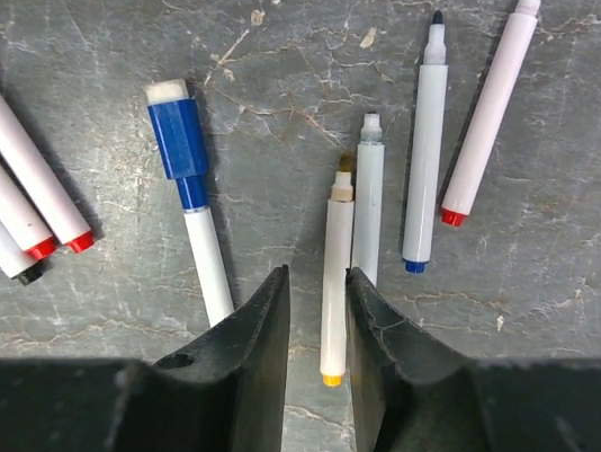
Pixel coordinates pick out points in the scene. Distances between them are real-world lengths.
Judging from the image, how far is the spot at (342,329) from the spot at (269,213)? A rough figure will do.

~5 cm

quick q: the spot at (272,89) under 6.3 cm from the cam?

no

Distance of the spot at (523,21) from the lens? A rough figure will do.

~14 cm

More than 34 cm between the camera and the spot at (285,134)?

no

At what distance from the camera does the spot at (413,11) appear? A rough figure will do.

~14 cm

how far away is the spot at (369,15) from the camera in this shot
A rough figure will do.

~14 cm

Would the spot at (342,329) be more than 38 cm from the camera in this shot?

no

